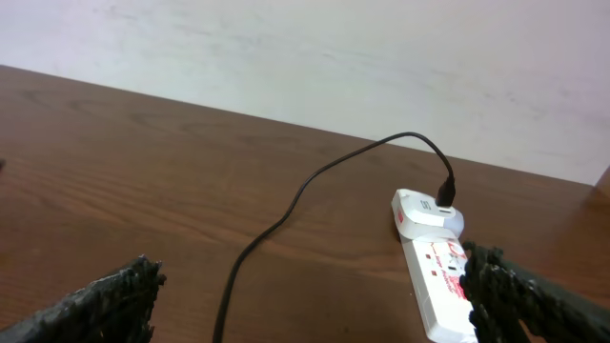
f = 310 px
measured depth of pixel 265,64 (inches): 22.4
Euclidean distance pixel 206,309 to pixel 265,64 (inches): 17.4
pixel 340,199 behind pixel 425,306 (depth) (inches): 5.7
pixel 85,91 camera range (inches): 23.4
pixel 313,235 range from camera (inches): 14.0
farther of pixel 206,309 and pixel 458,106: pixel 458,106
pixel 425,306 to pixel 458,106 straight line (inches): 16.6
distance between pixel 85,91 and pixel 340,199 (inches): 21.2
